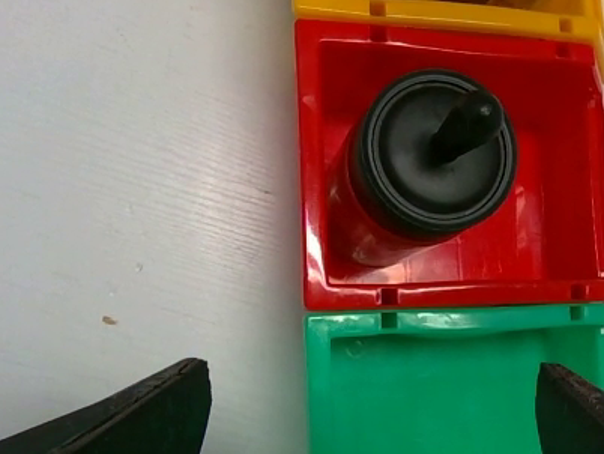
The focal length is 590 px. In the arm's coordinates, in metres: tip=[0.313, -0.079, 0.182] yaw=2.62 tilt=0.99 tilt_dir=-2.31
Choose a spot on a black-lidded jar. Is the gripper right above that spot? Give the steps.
Black-lidded jar: pixel (424, 169)
Going straight down, the gripper lands at: (307, 364)
Error right in the picture ≈ 0.035 m
Error up in the picture ≈ 0.072 m
Picture right, in the arm's axes = (cos(yaw), sin(yaw)) = (cos(2.62), sin(2.62)) = (-0.867, 0.498)
Picture up, in the arm's axes = (-sin(yaw), cos(yaw)) = (-0.498, -0.867)
Move = error right × picture right + error up × picture up = 0.035 × (-0.867, 0.498) + 0.072 × (-0.498, -0.867) = (-0.066, -0.045) m
Target = tip + move = (0.313, -0.079) + (-0.066, -0.045) = (0.247, -0.124) m
Length of the move = √((-0.066)² + (-0.045)²) = 0.080 m
Lined up (within 0.02 m)? 0.080 ≥ 0.02, so no
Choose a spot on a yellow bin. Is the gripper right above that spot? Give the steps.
Yellow bin: pixel (574, 18)
Going straight down, the gripper lands at: (307, 364)
Error right in the picture ≈ 0.119 m
Error up in the picture ≈ 0.157 m
Picture right, in the arm's axes = (cos(yaw), sin(yaw)) = (cos(2.62), sin(2.62)) = (-0.867, 0.498)
Picture up, in the arm's axes = (-sin(yaw), cos(yaw)) = (-0.498, -0.867)
Move = error right × picture right + error up × picture up = 0.119 × (-0.867, 0.498) + 0.157 × (-0.498, -0.867) = (-0.181, -0.077) m
Target = tip + move = (0.313, -0.079) + (-0.181, -0.077) = (0.132, -0.156) m
Length of the move = √((-0.181)² + (-0.077)²) = 0.197 m
Lined up (within 0.02 m)? 0.197 ≥ 0.02, so no
